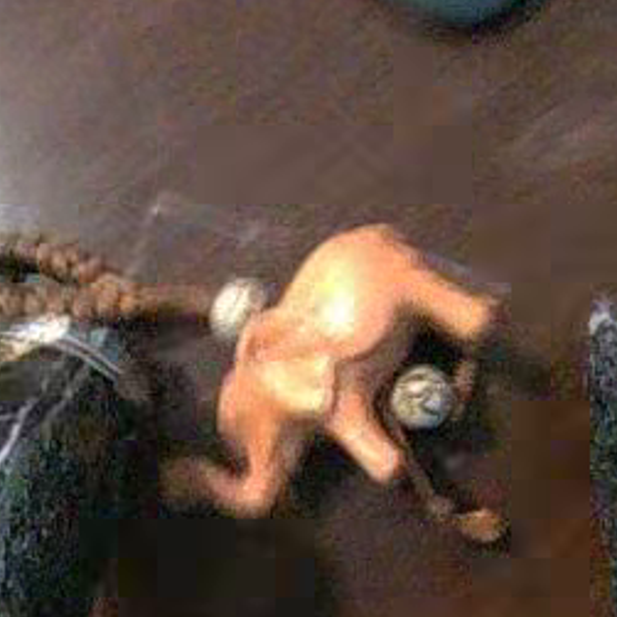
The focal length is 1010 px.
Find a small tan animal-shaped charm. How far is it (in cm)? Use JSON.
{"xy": [320, 355], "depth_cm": 10.2}
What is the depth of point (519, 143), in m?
0.114
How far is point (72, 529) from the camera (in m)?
0.090
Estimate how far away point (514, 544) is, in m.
0.107
